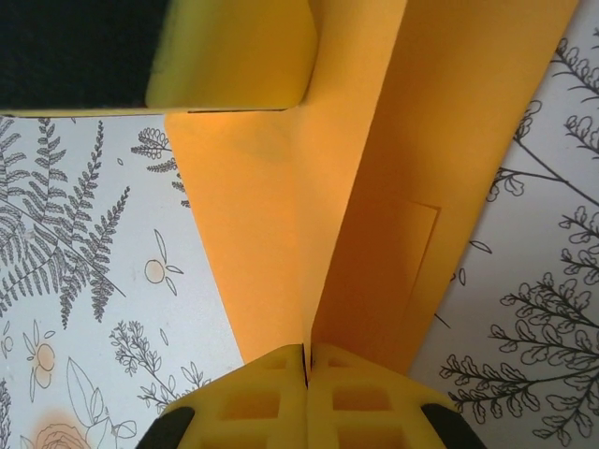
Of the surface at (227, 243) and the surface at (476, 132), the one with the larger depth is the surface at (227, 243).
The straight-line distance between the surface at (476, 132) and the surface at (307, 284) is 5.5 cm.
Between the surface at (533, 85) and the surface at (164, 372), the distance is 12.9 cm.
Between the surface at (227, 243) and the surface at (145, 150), the distance is 4.6 cm.
Measured from the camera, the surface at (164, 372) is 11.8 cm away.
